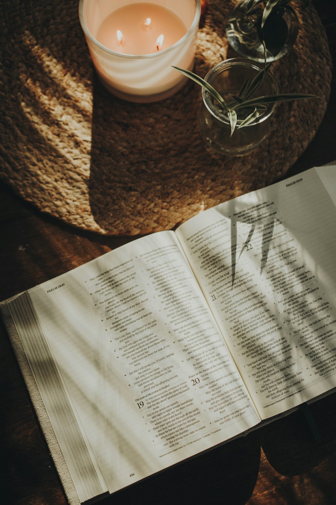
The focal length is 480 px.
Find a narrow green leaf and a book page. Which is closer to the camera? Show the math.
Narrow green leaf: pixel (275, 99), depth ≈ 45.2 cm
Book page: pixel (143, 359), depth ≈ 50.3 cm
Comparison: 45.2 < 50.3
Answer: narrow green leaf
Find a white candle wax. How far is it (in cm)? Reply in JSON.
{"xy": [141, 29], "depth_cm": 50.2}
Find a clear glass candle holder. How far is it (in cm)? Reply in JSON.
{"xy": [220, 120], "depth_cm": 47.3}
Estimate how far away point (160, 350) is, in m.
0.503
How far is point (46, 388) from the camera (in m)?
0.504
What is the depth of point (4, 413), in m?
0.525
